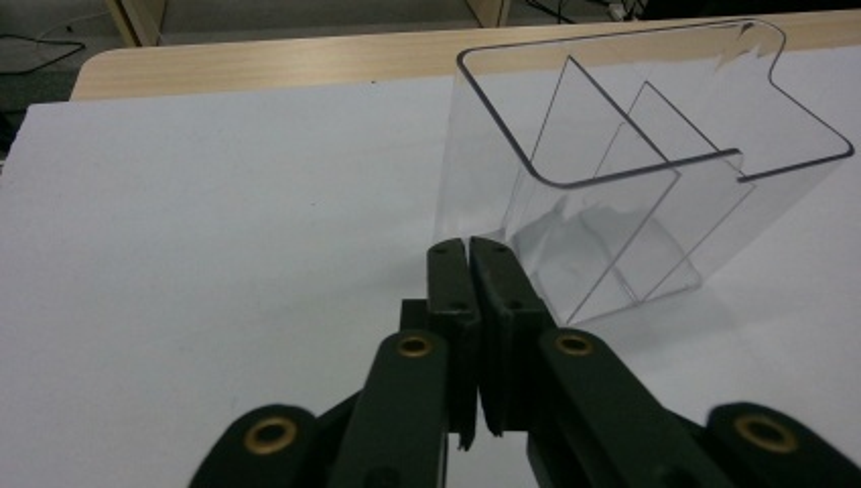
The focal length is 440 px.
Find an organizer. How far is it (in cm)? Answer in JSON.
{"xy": [658, 190], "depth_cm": 12.9}
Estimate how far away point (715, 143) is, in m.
0.194
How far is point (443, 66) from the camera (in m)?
0.352
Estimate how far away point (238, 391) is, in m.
0.165
